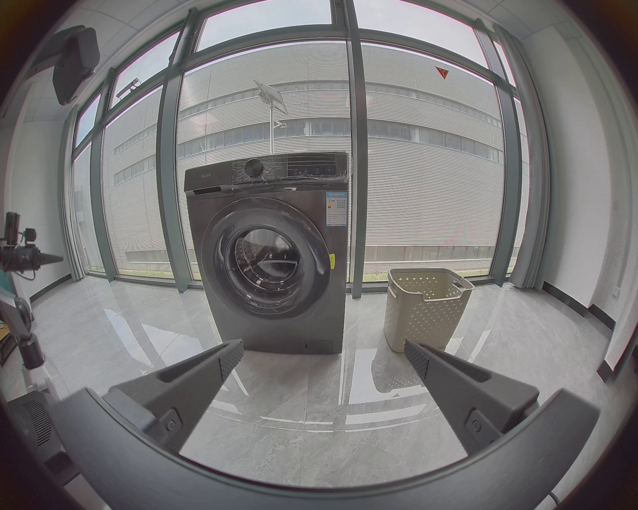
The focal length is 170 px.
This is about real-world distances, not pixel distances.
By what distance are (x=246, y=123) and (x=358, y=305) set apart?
148.6cm

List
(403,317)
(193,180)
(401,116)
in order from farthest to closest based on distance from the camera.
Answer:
1. (401,116)
2. (403,317)
3. (193,180)

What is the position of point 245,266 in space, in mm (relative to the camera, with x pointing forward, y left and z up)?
(663, 297, -48)

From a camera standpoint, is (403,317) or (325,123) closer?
(403,317)

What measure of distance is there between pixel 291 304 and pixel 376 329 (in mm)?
542

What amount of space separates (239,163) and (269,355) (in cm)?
80.7

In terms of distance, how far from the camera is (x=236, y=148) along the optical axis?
103.1 cm

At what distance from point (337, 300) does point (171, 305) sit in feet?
4.27

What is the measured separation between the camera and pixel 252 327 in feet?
2.25

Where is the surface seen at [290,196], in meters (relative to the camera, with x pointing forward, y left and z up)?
(0.515, 0.088, 0.182)

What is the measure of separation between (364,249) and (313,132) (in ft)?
2.80

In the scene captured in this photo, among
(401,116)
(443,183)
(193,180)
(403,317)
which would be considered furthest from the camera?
(443,183)

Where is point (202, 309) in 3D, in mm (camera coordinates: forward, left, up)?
(1047, 820, -384)

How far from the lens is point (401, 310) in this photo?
649 mm

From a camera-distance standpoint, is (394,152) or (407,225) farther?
(407,225)

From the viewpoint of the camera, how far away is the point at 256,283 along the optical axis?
68.4 cm

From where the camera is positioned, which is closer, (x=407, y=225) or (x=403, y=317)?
(x=403, y=317)

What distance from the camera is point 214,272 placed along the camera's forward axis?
1.861 feet

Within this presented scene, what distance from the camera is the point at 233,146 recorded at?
1.03 m

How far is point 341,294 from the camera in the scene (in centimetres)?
62.1

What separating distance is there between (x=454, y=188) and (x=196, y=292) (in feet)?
7.26

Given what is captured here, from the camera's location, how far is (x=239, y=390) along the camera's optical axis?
537mm

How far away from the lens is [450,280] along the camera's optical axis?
0.77 meters
